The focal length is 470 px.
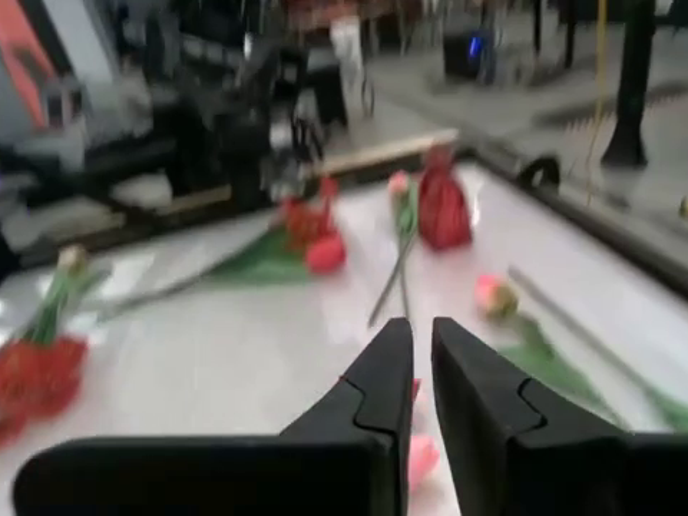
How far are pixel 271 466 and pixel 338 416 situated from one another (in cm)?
2.8

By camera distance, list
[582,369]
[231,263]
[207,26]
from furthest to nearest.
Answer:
[231,263] > [207,26] > [582,369]

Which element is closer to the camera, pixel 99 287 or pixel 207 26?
pixel 207 26

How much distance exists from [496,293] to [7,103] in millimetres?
4413

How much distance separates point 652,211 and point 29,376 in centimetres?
243.2

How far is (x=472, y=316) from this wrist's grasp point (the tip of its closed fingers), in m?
0.343

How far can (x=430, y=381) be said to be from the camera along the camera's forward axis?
0.096 metres

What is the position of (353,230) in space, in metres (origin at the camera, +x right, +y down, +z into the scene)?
(0.014, -0.039, 0.645)

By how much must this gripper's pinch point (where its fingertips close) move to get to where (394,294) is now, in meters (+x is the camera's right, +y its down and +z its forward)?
(0.036, 0.020, 0.383)

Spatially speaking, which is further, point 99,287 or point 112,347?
point 99,287

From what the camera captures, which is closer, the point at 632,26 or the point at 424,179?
the point at 424,179

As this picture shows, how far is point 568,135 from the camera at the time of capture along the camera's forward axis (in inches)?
123.88

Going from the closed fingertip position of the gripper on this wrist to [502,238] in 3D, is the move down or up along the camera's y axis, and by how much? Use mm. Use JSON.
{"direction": "up", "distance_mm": 42}

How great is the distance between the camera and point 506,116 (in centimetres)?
379.0

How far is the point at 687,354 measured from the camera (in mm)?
335

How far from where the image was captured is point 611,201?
2248 mm

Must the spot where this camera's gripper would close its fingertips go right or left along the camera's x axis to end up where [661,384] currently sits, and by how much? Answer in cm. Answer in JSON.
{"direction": "right", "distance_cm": 21.2}

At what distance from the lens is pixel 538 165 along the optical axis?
2.106 feet

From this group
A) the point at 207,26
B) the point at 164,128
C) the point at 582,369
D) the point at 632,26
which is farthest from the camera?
the point at 632,26

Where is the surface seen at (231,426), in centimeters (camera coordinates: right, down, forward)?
(-8.9, 13.5, 37.8)

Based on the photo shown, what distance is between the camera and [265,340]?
0.468 m

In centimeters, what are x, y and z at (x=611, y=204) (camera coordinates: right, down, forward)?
(134.3, -27.1, 222.2)

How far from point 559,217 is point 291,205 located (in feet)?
1.120

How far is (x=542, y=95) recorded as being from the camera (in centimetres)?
407.1

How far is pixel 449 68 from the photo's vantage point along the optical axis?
4.939 m

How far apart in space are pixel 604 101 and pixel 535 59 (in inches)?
39.73

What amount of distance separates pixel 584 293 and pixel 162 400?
0.401 meters
